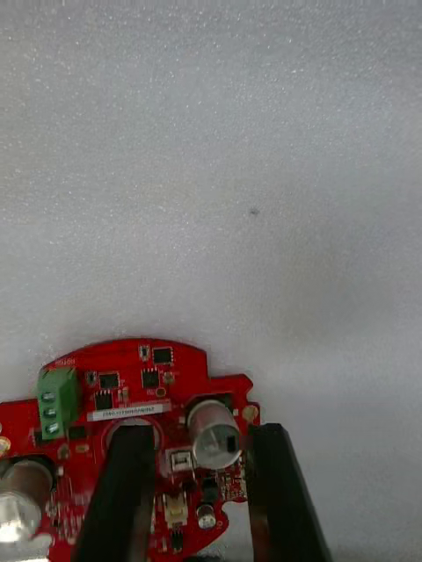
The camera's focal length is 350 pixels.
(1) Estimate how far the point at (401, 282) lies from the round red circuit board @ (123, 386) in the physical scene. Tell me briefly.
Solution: Estimated: 103 mm.
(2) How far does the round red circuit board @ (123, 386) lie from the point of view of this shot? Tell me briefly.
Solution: Around 118 mm.
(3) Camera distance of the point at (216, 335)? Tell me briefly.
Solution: Looks like 121 mm.
